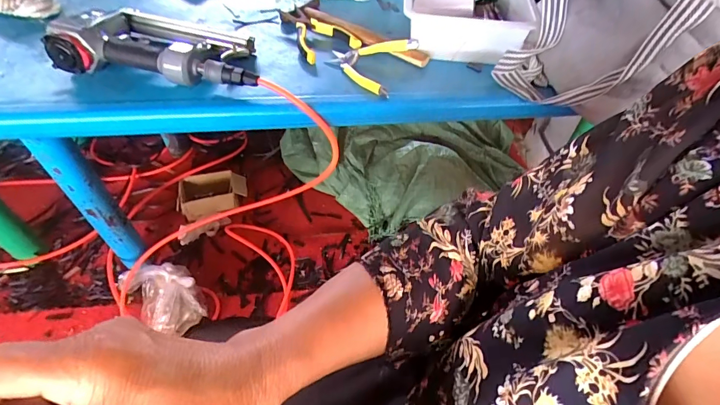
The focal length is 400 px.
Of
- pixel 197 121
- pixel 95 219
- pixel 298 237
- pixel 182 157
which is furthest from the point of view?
pixel 182 157

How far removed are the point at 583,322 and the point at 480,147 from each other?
35.11 inches

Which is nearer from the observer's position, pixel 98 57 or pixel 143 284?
pixel 98 57

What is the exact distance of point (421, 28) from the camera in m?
0.613

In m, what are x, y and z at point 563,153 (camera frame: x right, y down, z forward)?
(0.127, -0.031, 0.251)

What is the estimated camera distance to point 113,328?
17.6 cm

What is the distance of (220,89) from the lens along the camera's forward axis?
57.2 centimetres

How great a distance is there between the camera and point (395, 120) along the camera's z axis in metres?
0.588

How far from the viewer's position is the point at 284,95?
0.569 m

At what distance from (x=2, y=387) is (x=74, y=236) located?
3.513 ft

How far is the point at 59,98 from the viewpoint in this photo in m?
0.560

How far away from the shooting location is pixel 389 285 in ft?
0.840

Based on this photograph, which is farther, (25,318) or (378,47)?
(25,318)

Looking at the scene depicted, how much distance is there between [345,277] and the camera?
0.268 metres

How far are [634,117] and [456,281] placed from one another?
141 mm

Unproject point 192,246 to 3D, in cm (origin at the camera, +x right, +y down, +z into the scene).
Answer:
(-43.0, 11.2, 102.9)

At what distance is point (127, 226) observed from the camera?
85.0 cm

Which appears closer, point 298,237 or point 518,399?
point 518,399

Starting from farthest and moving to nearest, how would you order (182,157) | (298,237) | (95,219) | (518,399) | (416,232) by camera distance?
(182,157) > (298,237) > (95,219) > (416,232) > (518,399)

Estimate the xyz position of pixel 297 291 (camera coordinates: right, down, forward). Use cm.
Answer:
(-14.8, 20.9, 94.5)

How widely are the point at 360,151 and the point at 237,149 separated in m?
0.410

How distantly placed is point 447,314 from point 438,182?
76.2 cm

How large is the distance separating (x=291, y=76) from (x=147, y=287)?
0.537 m
